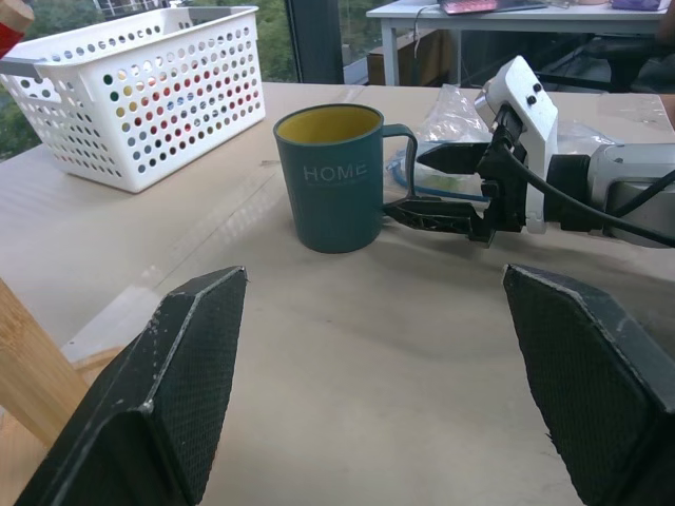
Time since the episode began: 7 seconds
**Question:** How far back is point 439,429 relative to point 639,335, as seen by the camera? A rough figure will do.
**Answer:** Around 0.14 m deeper.

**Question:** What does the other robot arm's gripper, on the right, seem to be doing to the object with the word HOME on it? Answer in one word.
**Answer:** Grasping

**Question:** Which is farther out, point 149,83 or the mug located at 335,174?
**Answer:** Point 149,83.

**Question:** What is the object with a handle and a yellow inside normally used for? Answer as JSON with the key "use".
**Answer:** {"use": "holding drinks"}

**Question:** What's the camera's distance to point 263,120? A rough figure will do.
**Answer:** Estimated at 0.58 m.

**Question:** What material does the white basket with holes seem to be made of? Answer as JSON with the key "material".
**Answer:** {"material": "plastic"}

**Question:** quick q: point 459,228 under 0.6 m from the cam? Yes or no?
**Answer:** yes

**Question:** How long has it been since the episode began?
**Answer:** 7 seconds

